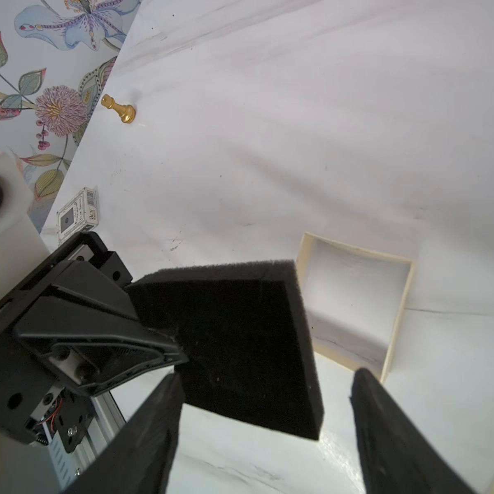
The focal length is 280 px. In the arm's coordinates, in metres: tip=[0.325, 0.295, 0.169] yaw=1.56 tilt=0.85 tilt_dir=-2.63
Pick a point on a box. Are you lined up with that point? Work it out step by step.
Box: pixel (355, 282)
Spot straight below the gripper: (284, 385)
Gap right in the image ≈ 0.001 m
Gap up in the image ≈ 0.051 m
Image right, in the arm's axes = (cos(yaw), sin(yaw)) = (cos(1.56), sin(1.56)) = (0.011, 1.000)
Image up, in the arm's axes = (-sin(yaw), cos(yaw)) = (-1.000, 0.011)
Move = gap right × image right + gap up × image up = 0.001 × (0.011, 1.000) + 0.051 × (-1.000, 0.011) = (-0.051, 0.002) m
New position = tip + move = (0.325, 0.295) + (-0.051, 0.002) = (0.274, 0.297) m
Length of the move = √((-0.051)² + 0.002²) = 0.051 m
Lined up (within 0.02 m)? 0.051 ≥ 0.02, so no
